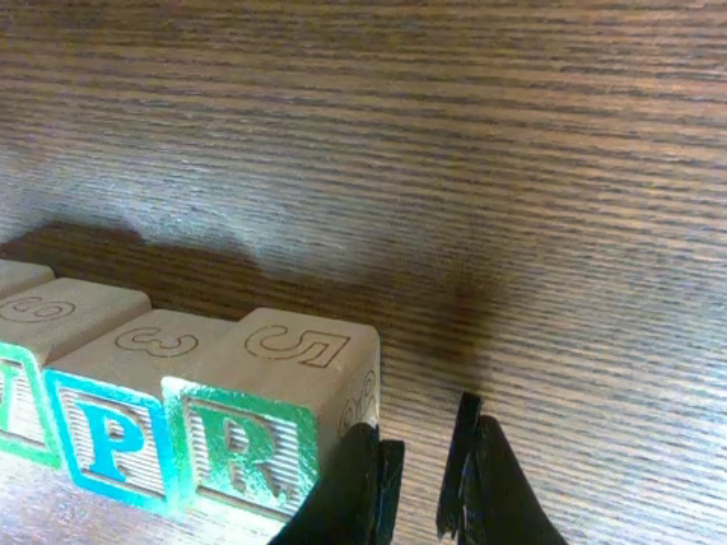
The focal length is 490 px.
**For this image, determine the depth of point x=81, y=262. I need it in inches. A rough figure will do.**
That's 5 inches.

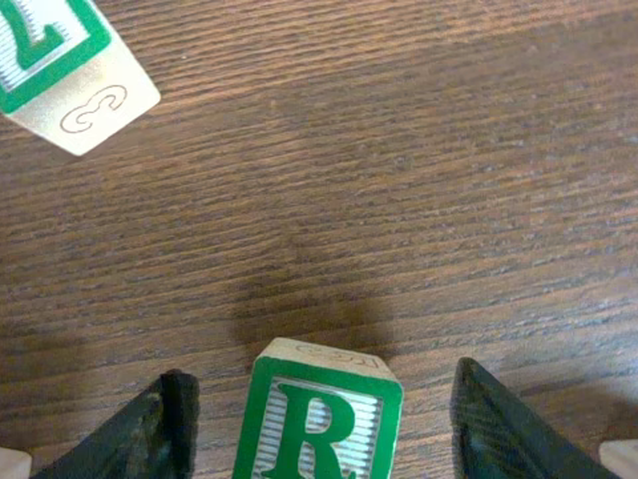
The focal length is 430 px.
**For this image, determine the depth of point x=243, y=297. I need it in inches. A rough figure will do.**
That's 5 inches.

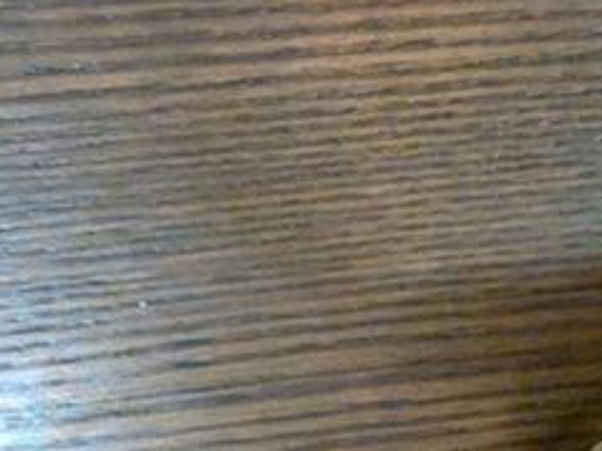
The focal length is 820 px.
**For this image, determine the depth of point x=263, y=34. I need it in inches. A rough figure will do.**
That's 3 inches.

